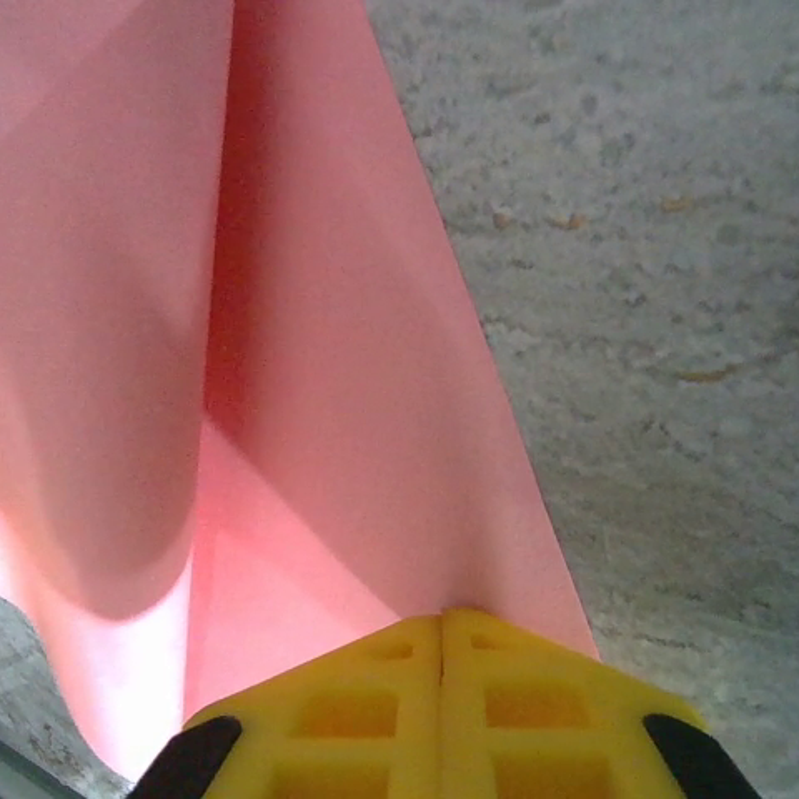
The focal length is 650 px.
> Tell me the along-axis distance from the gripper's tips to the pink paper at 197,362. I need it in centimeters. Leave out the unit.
2.1
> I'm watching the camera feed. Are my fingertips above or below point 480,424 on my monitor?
below
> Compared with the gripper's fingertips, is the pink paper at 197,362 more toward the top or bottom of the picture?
top
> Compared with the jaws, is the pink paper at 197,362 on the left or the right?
left
